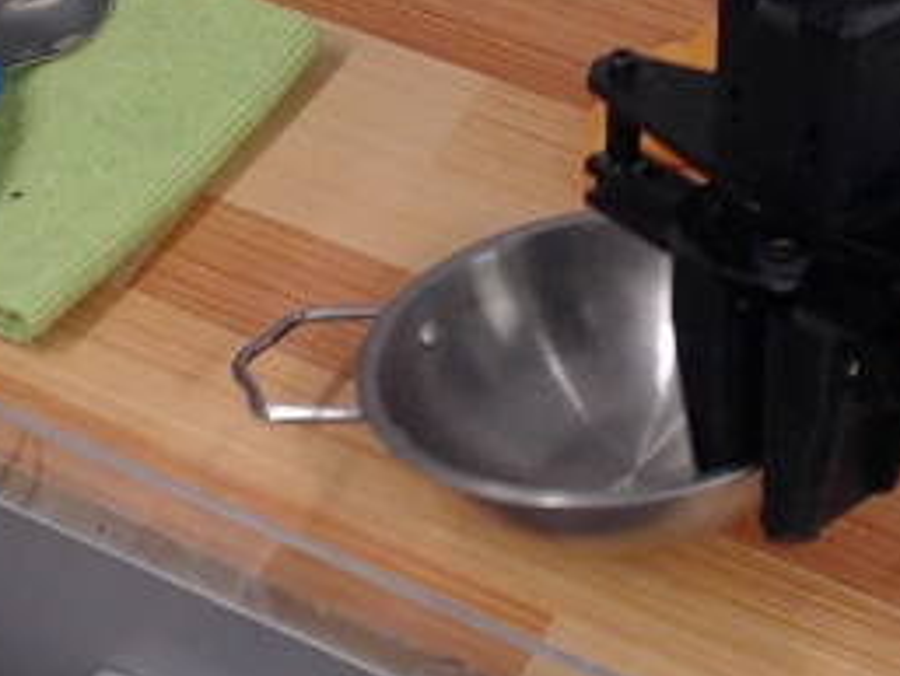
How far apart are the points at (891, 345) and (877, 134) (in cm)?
3.5
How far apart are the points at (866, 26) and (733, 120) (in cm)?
3.3
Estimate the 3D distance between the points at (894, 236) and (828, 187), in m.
0.013
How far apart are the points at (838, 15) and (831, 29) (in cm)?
0.3
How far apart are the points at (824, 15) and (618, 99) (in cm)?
6.2
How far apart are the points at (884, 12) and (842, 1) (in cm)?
1.1
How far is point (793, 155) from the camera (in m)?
0.323
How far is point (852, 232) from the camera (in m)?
0.321
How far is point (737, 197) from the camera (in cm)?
33.4
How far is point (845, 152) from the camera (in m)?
0.316
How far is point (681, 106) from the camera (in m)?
0.353
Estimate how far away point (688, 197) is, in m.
0.363
